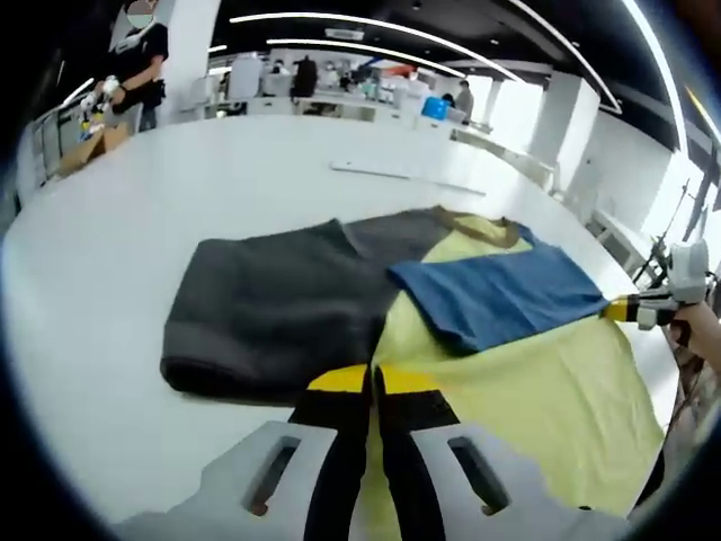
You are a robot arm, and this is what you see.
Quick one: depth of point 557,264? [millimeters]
257
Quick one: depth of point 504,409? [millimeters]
114
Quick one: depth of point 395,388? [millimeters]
90
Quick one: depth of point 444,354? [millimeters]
135
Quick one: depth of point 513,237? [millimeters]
286
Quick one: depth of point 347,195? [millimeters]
286
